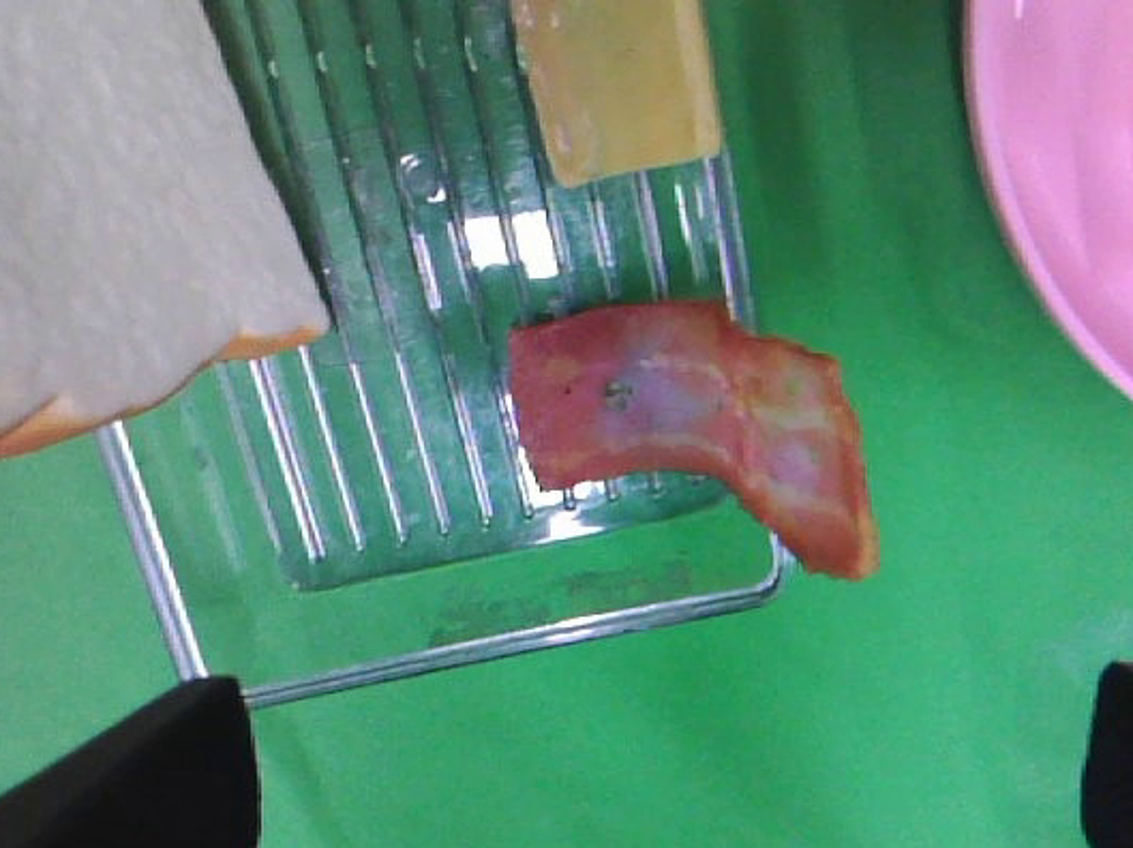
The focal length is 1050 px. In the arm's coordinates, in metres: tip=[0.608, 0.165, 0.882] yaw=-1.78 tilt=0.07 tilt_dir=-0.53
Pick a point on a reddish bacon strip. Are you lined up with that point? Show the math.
Reddish bacon strip: at (647, 386)
Spot straight below the gripper: (648, 420)
Error right in the picture ~ -0.001 m
Error up in the picture ~ 0.009 m
Picture right, in the arm's axes = (cos(yaw), sin(yaw)) = (cos(-1.78), sin(-1.78)) = (-0.208, -0.978)
Picture up, in the arm's axes = (-sin(yaw), cos(yaw)) = (0.978, -0.208)
Move = error right * picture right + error up * picture up = -0.001 * (-0.208, -0.978) + 0.009 * (0.978, -0.208) = (0.009, -0.001) m
Target = tip + move = (0.608, 0.165) + (0.009, -0.001) = (0.617, 0.164) m
Distance to move = sqrt(0.009**2 + (-0.001)**2) = 0.009 m
Lined up (within 0.02 m)? 0.009 < 0.02, so yes
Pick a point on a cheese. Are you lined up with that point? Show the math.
Cheese: at (620, 69)
Spot straight below the gripper: (648, 420)
Error right in the picture ~ -0.008 m
Error up in the picture ~ 0.080 m
Picture right, in the arm's axes = (cos(yaw), sin(yaw)) = (cos(-1.78), sin(-1.78)) = (-0.208, -0.978)
Picture up, in the arm's axes = (-sin(yaw), cos(yaw)) = (0.978, -0.208)
Move = error right * picture right + error up * picture up = -0.008 * (-0.208, -0.978) + 0.080 * (0.978, -0.208) = (0.080, -0.009) m
Target = tip + move = (0.608, 0.165) + (0.080, -0.009) = (0.688, 0.156) m
Distance to move = sqrt(0.080**2 + (-0.009)**2) = 0.081 m
Lined up (within 0.02 m)? 0.081 >= 0.02, so no
